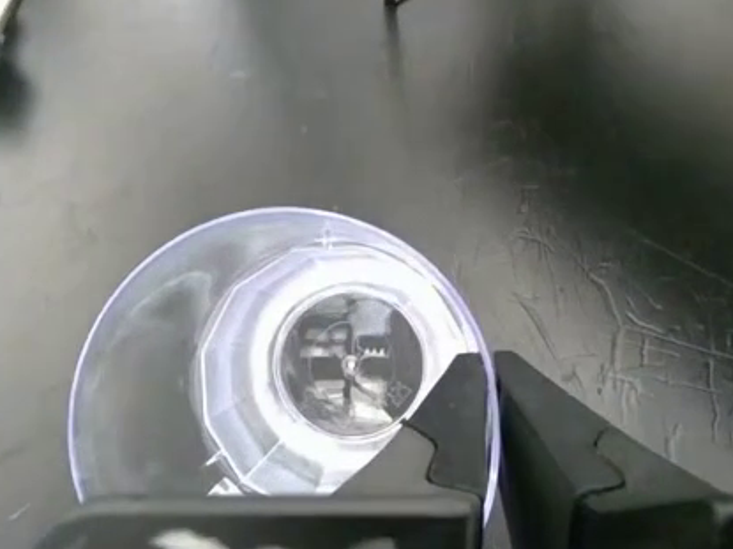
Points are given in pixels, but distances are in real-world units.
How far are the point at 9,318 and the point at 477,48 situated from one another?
0.887 ft

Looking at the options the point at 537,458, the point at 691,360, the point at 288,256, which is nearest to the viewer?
the point at 537,458

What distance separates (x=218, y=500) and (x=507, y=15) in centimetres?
33.2

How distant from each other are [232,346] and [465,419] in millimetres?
90

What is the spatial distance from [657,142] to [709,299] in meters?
0.082

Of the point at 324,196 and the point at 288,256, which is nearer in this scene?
the point at 288,256

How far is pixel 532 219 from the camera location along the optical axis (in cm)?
25.4

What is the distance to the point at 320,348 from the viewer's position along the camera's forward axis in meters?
0.153

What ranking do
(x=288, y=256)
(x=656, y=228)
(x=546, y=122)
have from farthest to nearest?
(x=546, y=122) → (x=656, y=228) → (x=288, y=256)

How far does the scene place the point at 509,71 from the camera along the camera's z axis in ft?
0.968

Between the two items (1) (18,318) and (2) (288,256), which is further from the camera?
(1) (18,318)

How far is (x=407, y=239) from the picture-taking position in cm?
26.4

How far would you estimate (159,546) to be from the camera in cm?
3.7

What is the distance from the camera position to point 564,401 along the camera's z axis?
79 mm

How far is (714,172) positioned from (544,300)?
10.1 cm

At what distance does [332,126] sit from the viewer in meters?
0.302

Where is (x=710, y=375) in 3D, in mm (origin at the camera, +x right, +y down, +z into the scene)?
(134, 39, 208)

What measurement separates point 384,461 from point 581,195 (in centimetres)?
22.0

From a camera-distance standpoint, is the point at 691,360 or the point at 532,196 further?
the point at 532,196

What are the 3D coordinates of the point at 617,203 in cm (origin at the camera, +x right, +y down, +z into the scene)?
(11.3, -3.2, 24.8)

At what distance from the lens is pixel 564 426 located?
2.80 inches

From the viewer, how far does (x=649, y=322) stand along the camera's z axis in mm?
222

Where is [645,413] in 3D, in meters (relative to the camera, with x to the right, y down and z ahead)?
(0.107, 0.054, 0.208)
